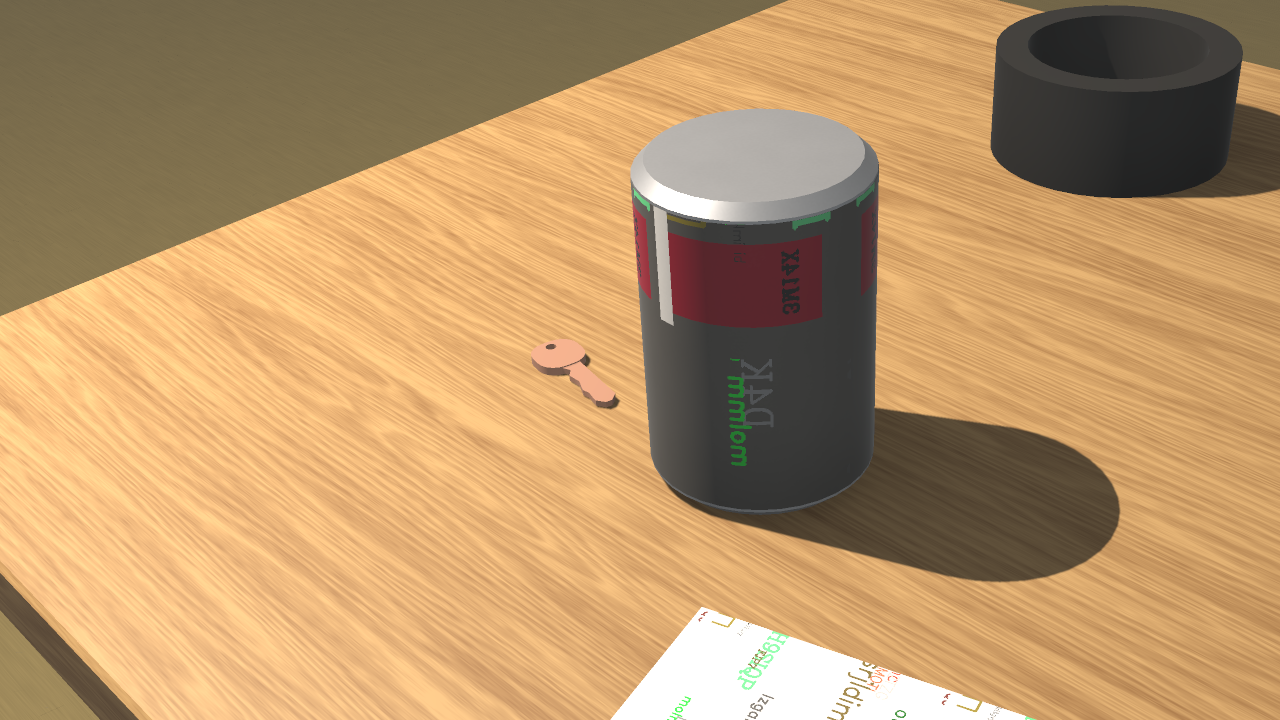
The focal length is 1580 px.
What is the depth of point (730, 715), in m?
0.404
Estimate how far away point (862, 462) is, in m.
0.504
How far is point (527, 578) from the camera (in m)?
0.480
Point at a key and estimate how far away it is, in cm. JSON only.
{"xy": [572, 365], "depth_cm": 57.7}
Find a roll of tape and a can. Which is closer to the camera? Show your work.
Roll of tape: at (1114, 116), depth ≈ 65.0 cm
Can: at (758, 306), depth ≈ 45.4 cm
Compare the depths: 45.4 < 65.0
Closer to the camera: can
